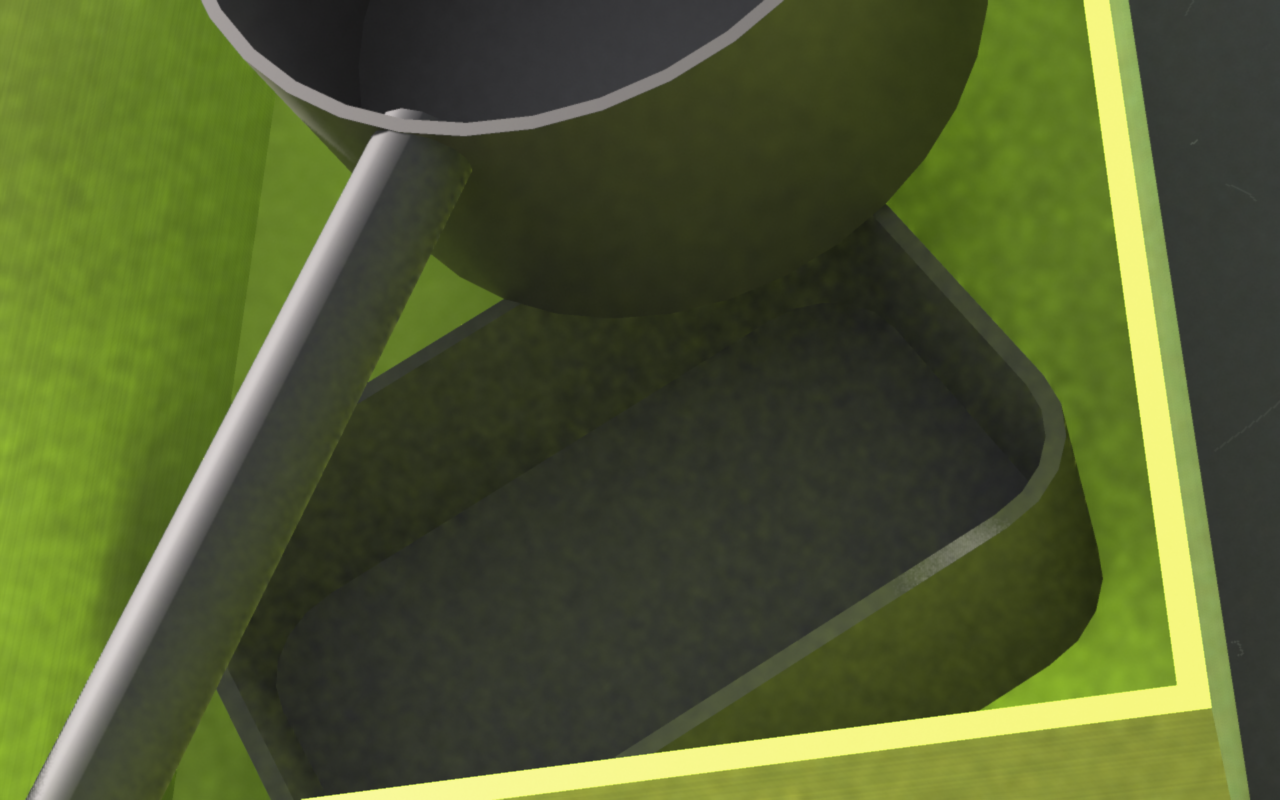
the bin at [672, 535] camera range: 603 millimeters.
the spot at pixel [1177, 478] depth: 376 millimeters.
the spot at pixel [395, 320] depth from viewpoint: 493 millimeters.
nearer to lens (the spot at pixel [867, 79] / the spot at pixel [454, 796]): The spot at pixel [454, 796].
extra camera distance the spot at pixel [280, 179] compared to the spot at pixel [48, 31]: 121 millimeters.
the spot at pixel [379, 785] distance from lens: 584 millimeters.
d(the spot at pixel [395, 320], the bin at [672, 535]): 133 millimeters.
